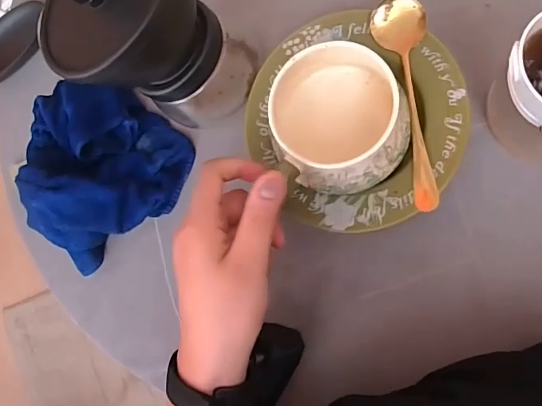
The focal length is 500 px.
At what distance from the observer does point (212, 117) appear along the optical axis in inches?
15.99

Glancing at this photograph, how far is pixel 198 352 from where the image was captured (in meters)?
0.285

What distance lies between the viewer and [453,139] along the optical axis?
0.318 m

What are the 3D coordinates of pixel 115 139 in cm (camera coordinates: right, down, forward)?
(-13.6, -5.1, 40.6)

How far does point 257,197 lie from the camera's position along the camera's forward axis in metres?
0.281

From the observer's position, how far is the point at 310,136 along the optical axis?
338mm

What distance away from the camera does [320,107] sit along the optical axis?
34.2 cm

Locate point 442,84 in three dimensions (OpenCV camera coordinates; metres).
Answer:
(0.117, -0.084, 0.324)

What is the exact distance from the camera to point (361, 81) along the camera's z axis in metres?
0.347

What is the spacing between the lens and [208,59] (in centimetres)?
32.0

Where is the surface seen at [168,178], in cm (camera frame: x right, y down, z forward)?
(-8.6, -1.9, 40.1)

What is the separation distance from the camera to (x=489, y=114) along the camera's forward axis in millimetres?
331

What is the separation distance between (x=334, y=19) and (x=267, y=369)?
254 mm
